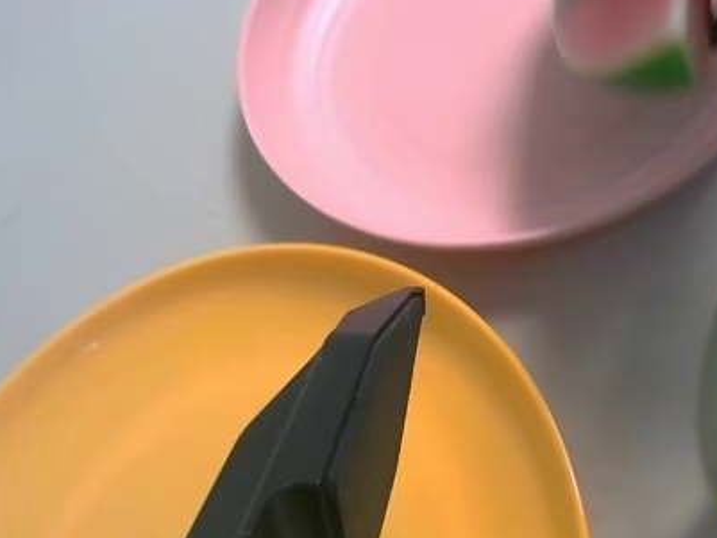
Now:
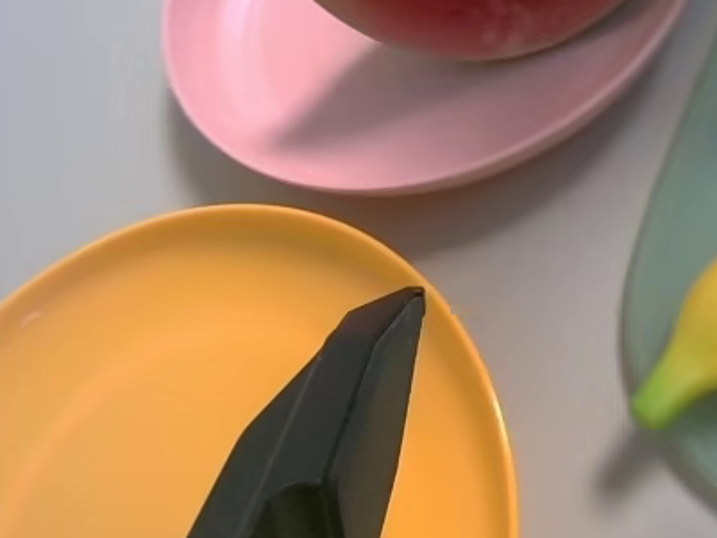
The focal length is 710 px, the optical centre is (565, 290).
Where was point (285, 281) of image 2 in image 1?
hidden
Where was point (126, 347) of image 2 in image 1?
[183, 389]
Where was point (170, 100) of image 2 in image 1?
[239, 131]
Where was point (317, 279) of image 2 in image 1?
hidden
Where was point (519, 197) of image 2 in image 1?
[597, 257]
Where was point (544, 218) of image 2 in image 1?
[624, 282]
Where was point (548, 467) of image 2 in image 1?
out of view
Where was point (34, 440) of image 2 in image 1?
[86, 481]
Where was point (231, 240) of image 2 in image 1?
[297, 284]
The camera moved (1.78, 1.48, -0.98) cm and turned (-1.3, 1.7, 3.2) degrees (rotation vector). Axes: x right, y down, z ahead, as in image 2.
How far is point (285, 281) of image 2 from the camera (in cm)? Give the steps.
Match in image 1: hidden, so can't triangulate
Estimated depth ≈ 22.6 cm
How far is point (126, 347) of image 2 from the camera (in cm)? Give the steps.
Match in image 1: (183, 389)
Lens distortion: small
Corrected for the turn = (183, 389) rotated by (1.3, -1.7, -3.2) degrees = (163, 396)
Shift in y = 396 − 347 = 49 px
Pixels from centre = 396 − 290 = 106 px
Depth = (focal length × move down − pixels from centre × move ahead) / shift = (710 × 1.48 − 106 × (-0.98)) / 49 = (1050.8 − (-103.88)) / 49 = 1154.68 / 49 = 23.6 cm
